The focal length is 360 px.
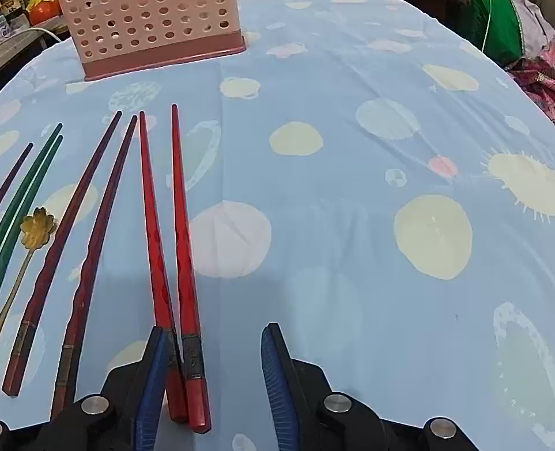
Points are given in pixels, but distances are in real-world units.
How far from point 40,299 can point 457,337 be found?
20.6 centimetres

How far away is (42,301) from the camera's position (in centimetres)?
15.6

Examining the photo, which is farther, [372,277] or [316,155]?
[316,155]

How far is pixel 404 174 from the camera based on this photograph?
201 millimetres

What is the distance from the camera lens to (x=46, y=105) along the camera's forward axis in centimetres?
32.0

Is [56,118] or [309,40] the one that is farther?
[309,40]

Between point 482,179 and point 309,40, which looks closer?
point 482,179

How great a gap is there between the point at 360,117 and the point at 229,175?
0.343 ft

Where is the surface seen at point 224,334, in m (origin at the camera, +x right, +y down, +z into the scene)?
(-0.021, 0.046, 0.144)

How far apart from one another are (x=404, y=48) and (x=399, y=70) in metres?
0.063

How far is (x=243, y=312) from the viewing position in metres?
0.150

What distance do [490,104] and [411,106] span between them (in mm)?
82

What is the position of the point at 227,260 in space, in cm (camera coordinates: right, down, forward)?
(-2.4, 1.7, 16.9)

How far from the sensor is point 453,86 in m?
0.271

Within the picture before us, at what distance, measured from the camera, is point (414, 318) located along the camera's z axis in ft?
0.469

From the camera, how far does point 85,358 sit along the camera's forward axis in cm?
13.6

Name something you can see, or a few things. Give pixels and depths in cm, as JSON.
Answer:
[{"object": "utensil holder", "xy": [151, 0], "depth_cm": 28.9}]

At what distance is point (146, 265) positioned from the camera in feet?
0.555
